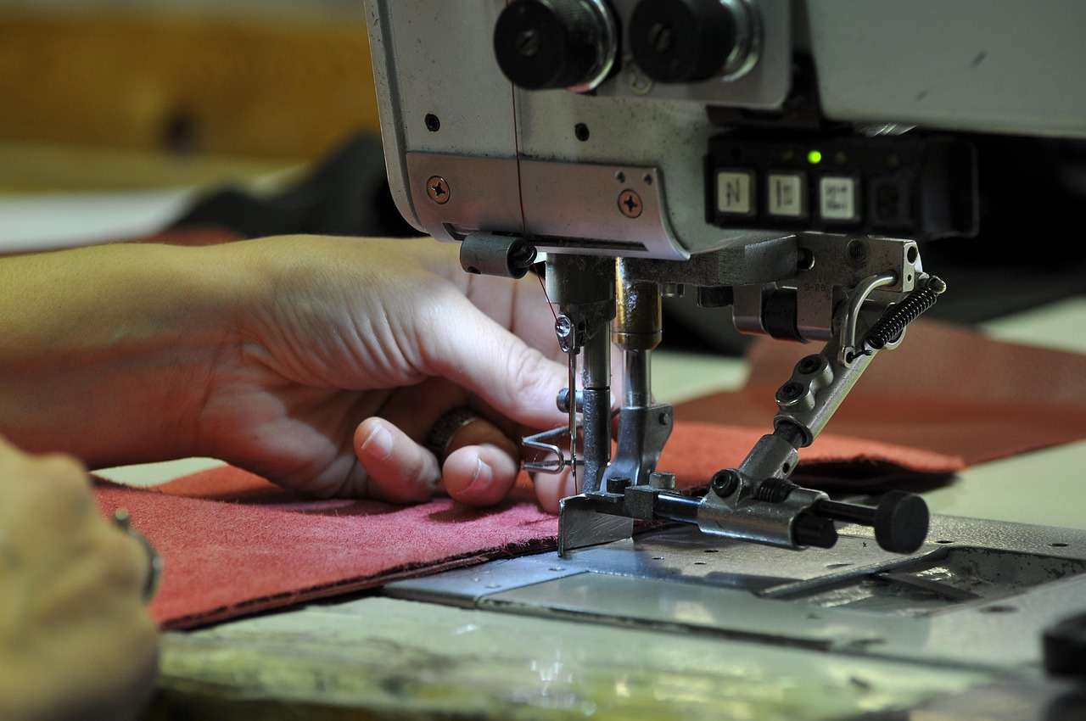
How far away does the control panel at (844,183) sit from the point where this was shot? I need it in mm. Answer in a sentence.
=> In camera coordinates, the control panel at (844,183) has a depth of 597 mm.
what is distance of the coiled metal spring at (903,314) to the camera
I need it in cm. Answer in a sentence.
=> From where the picture was taken, the coiled metal spring at (903,314) is about 66 cm away.
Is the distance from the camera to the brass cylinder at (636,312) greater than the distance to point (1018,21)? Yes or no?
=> yes
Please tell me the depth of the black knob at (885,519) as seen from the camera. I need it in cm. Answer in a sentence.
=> The z-distance from the camera to the black knob at (885,519) is 60 cm.
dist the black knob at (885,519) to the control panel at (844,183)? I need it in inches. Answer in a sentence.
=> The straight-line distance between the black knob at (885,519) and the control panel at (844,183) is 4 in.
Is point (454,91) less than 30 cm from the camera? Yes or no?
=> no
